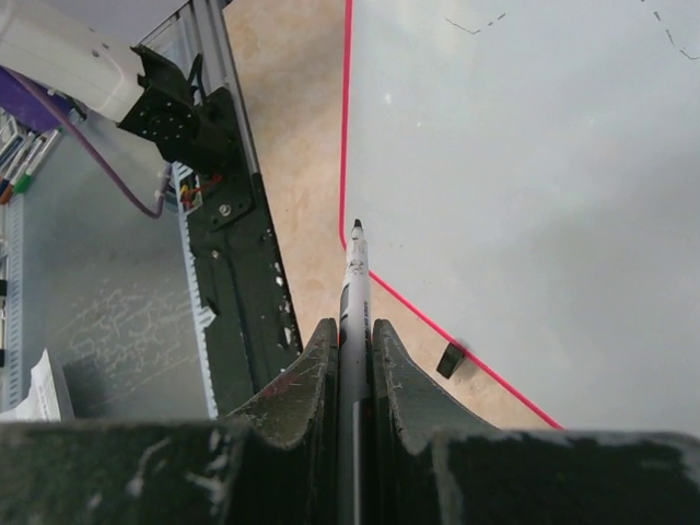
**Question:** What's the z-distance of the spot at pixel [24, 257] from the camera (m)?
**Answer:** 0.788

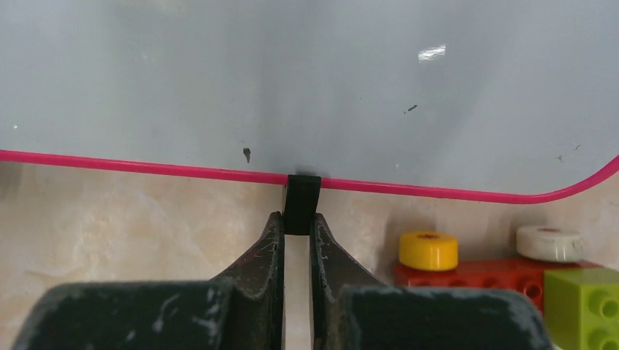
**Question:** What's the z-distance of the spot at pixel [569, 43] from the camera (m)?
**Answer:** 0.141

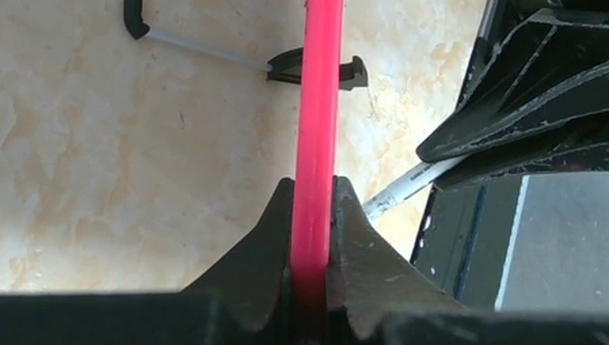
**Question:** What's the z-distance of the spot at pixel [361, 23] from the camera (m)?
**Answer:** 0.466

